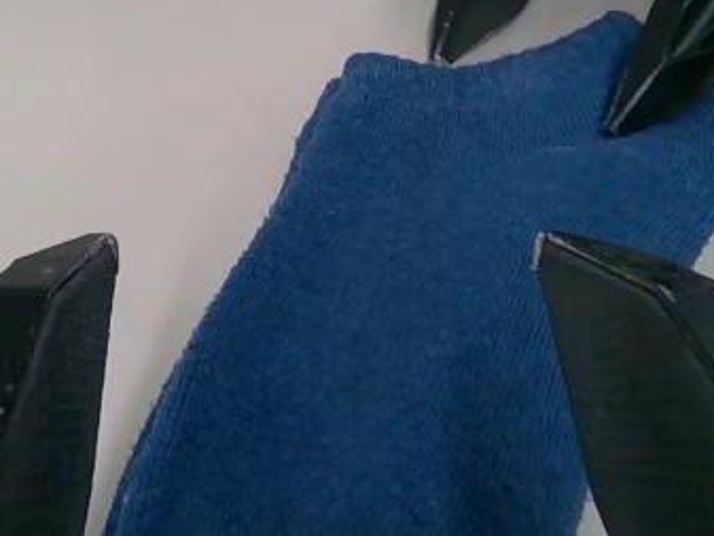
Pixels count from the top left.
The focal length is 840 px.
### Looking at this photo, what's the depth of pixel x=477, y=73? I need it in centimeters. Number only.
19.9

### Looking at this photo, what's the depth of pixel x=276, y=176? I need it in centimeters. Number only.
20.3

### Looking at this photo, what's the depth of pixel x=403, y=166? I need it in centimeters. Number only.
18.1

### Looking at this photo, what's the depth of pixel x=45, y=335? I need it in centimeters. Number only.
6.9

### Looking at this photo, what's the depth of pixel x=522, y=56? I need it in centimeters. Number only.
20.4

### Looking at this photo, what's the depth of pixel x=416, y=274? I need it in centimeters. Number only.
15.3

